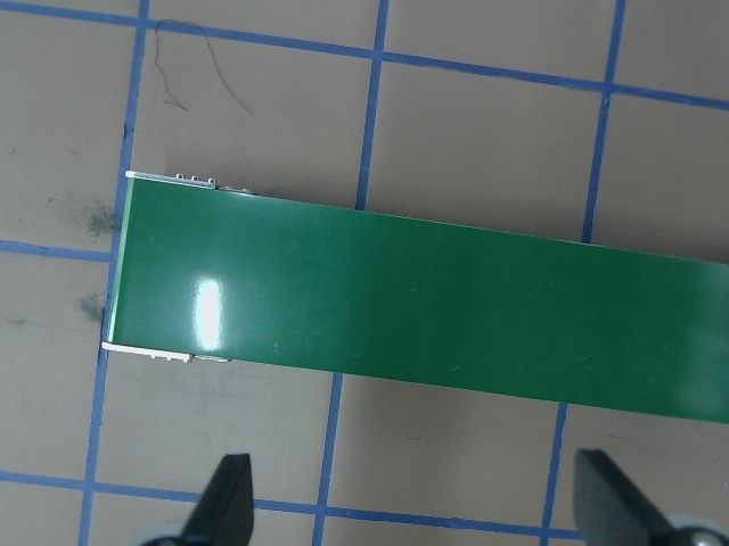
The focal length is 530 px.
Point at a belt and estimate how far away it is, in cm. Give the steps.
Position in the image: (422, 300)
Edge pixels: (417, 382), (437, 223)
Size in pixels = sqrt((437 - 417)^2 + (382 - 223)^2) = 160 px
Actual size ≈ 14.5 cm
Distance = focal length * actual size / size in pixels = 530 * 14.5 / 160 = 48.0 cm
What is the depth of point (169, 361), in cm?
54.2
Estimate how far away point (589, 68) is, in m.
0.553
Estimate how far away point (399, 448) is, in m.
0.552
